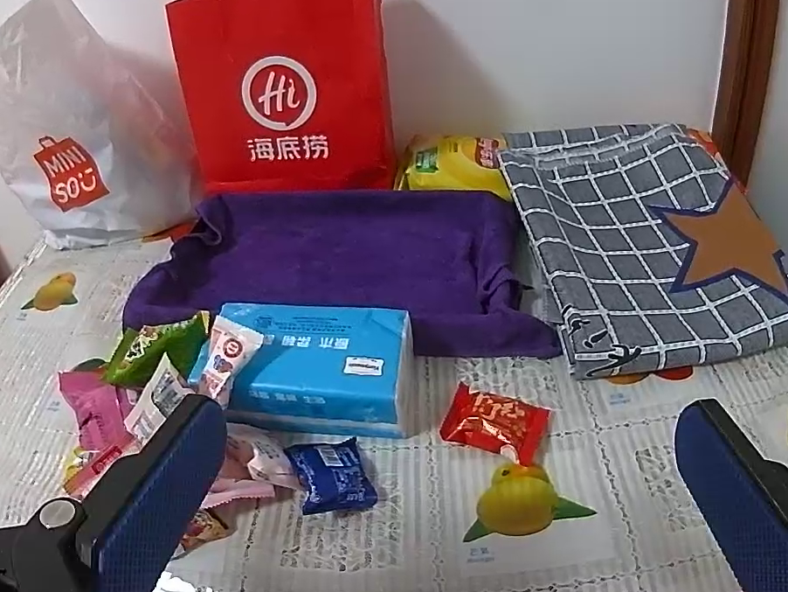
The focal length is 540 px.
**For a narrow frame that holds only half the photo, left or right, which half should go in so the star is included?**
right

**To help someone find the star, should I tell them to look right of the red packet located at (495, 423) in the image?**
yes

